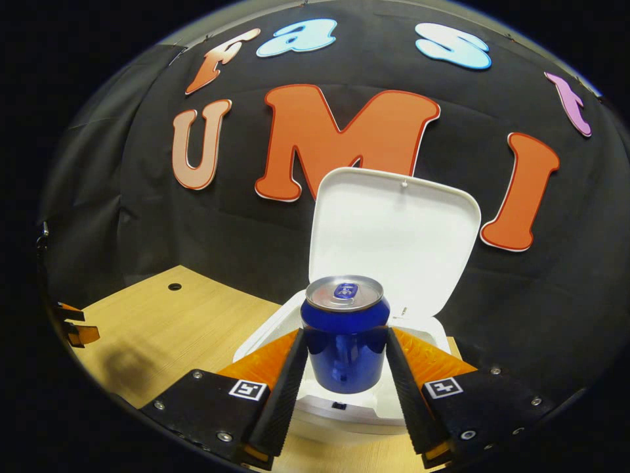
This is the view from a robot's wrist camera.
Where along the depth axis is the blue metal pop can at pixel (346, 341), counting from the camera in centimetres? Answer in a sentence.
It's roughly 10.7 cm from the lens.
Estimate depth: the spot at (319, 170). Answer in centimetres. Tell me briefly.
Approximately 37.7 cm.
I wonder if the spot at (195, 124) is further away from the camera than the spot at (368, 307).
Yep.
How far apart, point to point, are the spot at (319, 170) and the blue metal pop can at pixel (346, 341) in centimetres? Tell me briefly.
Somewhere around 34.2 cm.
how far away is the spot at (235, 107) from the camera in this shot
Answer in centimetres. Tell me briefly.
Maybe 38.2 cm.
